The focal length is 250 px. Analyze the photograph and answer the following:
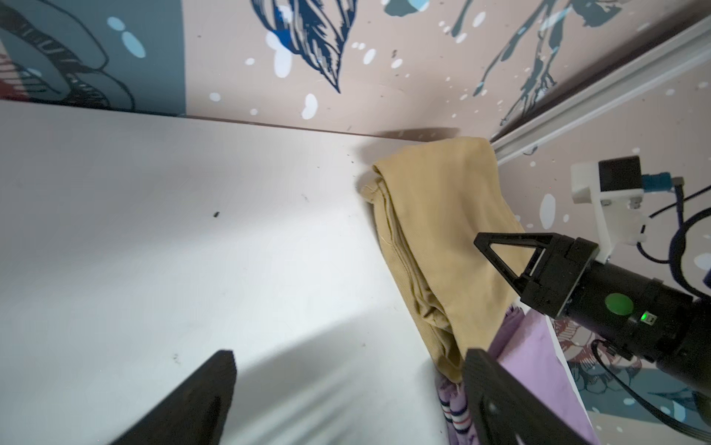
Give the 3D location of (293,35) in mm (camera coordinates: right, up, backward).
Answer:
(-47, 137, -199)

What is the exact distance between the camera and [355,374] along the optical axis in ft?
0.728

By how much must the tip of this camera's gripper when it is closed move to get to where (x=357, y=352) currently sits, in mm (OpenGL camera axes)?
(5, -66, -134)

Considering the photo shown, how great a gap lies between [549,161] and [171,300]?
626 mm

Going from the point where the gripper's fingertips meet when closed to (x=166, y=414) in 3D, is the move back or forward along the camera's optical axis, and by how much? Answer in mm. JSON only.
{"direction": "back", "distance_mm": 31}

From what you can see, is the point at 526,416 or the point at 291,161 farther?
the point at 291,161

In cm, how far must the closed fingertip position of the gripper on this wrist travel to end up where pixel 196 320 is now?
13.3

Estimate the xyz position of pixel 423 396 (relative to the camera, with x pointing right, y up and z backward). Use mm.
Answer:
(72, -170, -253)

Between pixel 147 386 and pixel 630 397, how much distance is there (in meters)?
0.712

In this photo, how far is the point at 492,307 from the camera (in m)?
0.300

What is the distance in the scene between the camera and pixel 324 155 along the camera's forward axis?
28.1cm

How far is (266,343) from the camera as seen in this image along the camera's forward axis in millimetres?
191

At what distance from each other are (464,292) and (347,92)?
0.800ft

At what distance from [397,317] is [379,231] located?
0.287 feet

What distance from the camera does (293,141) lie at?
0.868 feet

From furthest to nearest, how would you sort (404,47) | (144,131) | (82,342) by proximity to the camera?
(404,47), (144,131), (82,342)

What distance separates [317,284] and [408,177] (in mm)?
149

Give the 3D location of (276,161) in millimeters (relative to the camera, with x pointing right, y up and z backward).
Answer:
(-75, 52, -245)

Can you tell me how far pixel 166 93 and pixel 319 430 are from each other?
0.276 metres

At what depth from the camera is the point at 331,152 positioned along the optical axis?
28.9 cm

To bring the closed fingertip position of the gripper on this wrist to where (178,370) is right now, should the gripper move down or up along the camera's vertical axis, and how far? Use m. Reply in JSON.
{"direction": "down", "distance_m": 0.041}

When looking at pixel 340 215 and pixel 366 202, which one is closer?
pixel 340 215

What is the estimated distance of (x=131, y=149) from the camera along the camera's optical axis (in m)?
0.182

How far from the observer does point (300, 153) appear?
0.866 ft

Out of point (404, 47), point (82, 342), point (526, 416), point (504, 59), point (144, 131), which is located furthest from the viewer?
point (504, 59)

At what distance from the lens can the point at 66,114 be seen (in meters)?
0.168

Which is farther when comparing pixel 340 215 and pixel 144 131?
pixel 340 215
